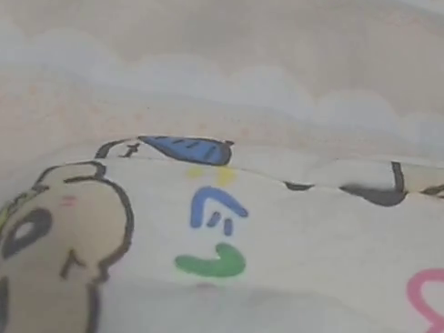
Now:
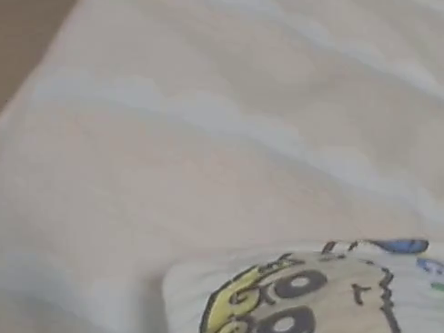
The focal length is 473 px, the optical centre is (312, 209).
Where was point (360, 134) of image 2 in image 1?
out of view
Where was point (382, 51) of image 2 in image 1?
out of view
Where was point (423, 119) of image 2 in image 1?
out of view
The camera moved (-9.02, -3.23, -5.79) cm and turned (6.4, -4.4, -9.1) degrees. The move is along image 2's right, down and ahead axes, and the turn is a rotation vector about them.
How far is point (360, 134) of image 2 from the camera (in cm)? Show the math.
Same point in image 1: out of view, so can't triangulate
Estimated depth ~ 20.0 cm
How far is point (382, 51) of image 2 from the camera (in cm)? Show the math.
Same point in image 1: out of view, so can't triangulate
Estimated depth ~ 23.6 cm
